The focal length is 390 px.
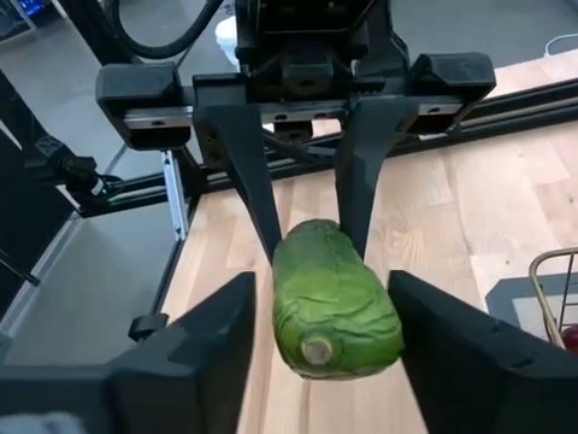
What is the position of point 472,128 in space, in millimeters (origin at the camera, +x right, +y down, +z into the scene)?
(274, -132, 582)

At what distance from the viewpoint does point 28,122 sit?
64.7cm

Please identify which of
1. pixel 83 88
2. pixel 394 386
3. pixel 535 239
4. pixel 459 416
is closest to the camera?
pixel 459 416

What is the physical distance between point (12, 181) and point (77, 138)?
4.154 ft

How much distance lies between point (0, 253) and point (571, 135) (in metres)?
2.437

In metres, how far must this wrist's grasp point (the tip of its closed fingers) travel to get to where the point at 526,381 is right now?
0.061

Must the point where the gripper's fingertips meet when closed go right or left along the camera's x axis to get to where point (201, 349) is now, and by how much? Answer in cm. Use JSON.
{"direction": "left", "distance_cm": 2.3}

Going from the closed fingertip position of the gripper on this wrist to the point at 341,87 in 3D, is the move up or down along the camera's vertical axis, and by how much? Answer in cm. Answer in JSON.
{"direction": "up", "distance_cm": 8.2}

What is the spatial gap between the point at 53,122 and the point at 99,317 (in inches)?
108.48

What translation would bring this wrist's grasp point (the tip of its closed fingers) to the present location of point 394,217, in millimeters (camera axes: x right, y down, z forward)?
(136, -18, 428)

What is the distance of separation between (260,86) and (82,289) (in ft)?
6.995

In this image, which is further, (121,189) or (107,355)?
(107,355)

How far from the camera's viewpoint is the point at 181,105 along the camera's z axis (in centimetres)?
18.0

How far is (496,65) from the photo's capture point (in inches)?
85.19

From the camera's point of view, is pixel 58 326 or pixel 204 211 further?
pixel 58 326

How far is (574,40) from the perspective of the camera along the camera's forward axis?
2103 mm

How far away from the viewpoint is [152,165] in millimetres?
2620

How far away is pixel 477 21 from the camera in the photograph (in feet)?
8.502

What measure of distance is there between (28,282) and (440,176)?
2.334m

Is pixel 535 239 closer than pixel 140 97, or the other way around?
pixel 140 97

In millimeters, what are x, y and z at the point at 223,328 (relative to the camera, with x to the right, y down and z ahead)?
(-12, 20, 71)

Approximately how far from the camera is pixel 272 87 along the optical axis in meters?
0.185

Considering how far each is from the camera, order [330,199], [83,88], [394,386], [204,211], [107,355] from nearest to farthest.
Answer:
[394,386] → [330,199] → [204,211] → [107,355] → [83,88]

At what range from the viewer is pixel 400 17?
3031 mm

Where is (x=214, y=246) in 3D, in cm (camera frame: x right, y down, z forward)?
(-11.8, 4.7, 61.8)

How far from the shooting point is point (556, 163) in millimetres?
510

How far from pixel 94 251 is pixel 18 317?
498 millimetres
